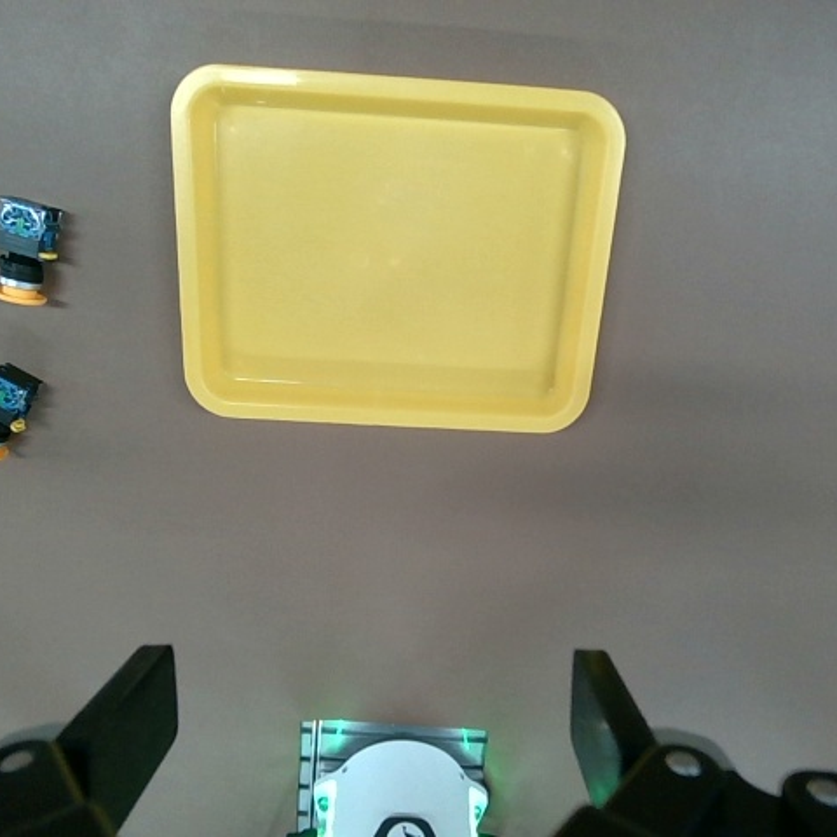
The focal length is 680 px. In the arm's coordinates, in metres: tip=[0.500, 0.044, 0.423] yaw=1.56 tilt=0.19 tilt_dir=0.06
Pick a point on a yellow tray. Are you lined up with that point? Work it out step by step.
Yellow tray: pixel (396, 239)
Going straight down, the gripper lands at: (400, 340)
Gap right in the image ≈ -0.001 m
Gap up in the image ≈ 0.082 m
Image right, in the arm's axes = (cos(yaw), sin(yaw)) = (cos(1.56), sin(1.56)) = (0.011, 1.000)
Image up, in the arm's axes = (-sin(yaw), cos(yaw)) = (-1.000, 0.011)
Move = gap right × image right + gap up × image up = -0.001 × (0.011, 1.000) + 0.082 × (-1.000, 0.011) = (-0.082, 0.000) m
Target = tip + move = (0.500, 0.044) + (-0.082, 0.000) = (0.418, 0.044) m
Length of the move = √((-0.082)² + 0.000²) = 0.082 m
Lined up (within 0.02 m)? 0.082 ≥ 0.02, so no
